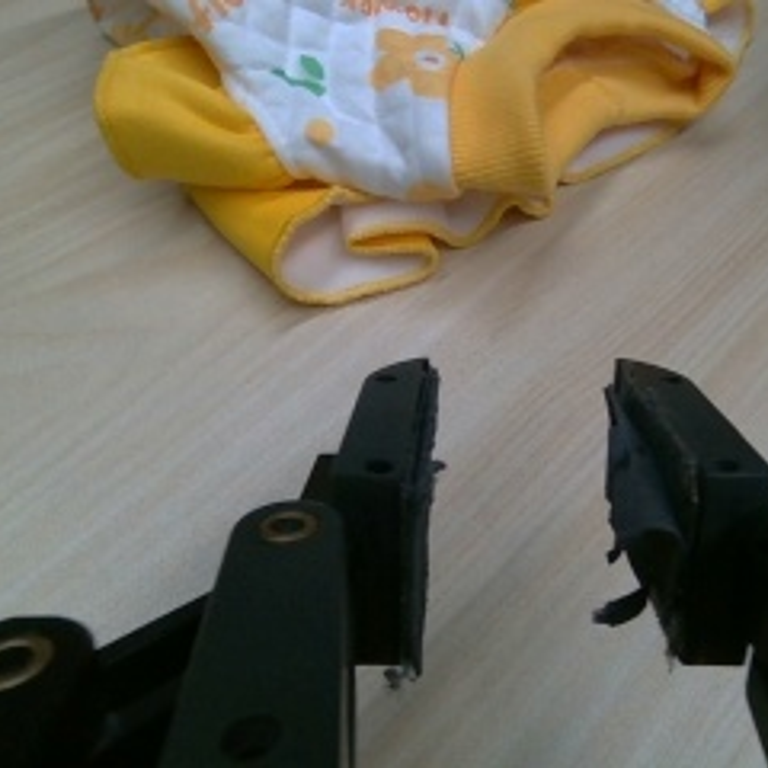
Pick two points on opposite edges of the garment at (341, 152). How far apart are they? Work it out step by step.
Real size ≈ 15.4 cm
Opposite edges: (113, 152), (641, 152)
Apparent size = 641 − 113 = 528 px
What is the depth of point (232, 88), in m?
0.17
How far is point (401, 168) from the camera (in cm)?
16.8
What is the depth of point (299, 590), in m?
0.06
